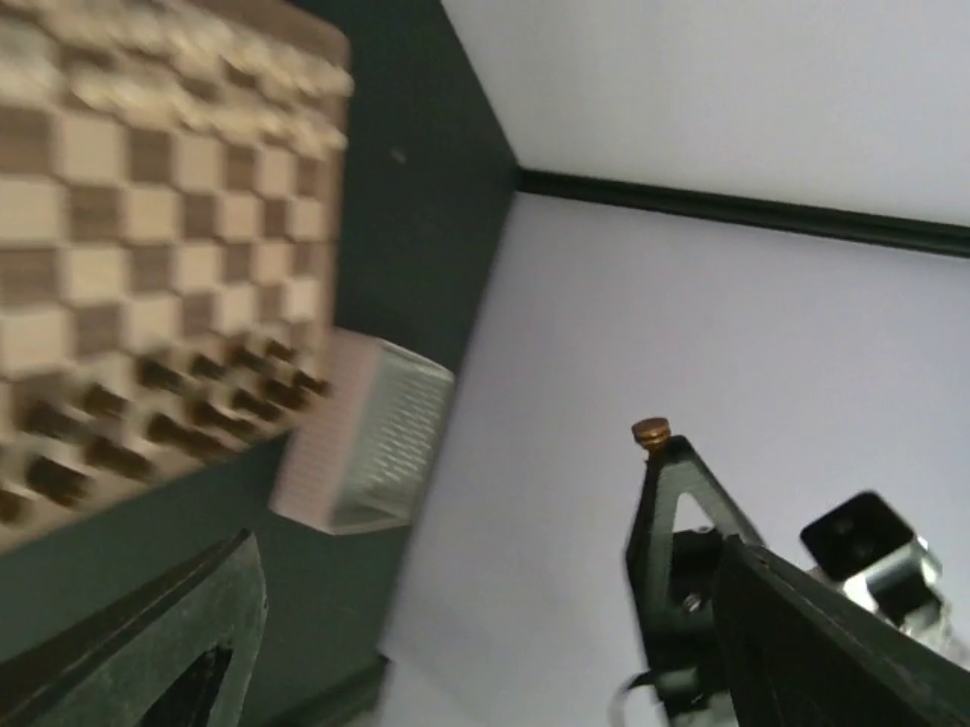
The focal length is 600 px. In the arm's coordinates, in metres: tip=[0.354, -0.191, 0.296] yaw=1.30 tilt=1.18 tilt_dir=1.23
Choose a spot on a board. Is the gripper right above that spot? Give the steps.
Board: pixel (173, 143)
Spot straight below the gripper: left of the image
Gap right in the image ≈ 0.176 m
Gap up in the image ≈ 0.028 m
Image right, in the arm's axes = (cos(yaw), sin(yaw)) = (cos(1.30), sin(1.30)) = (0.267, 0.964)
Image up, in the arm's axes = (-sin(yaw), cos(yaw)) = (-0.964, 0.267)
Move = gap right * image right + gap up * image up = 0.176 * (0.267, 0.964) + 0.028 * (-0.964, 0.267) = (0.020, 0.177) m
Target = tip + move = (0.354, -0.191) + (0.020, 0.177) = (0.374, -0.014) m
Length of the move = sqrt(0.020^2 + 0.177^2) = 0.178 m
Lined up (within 0.02 m)? 0.178 >= 0.02, so no
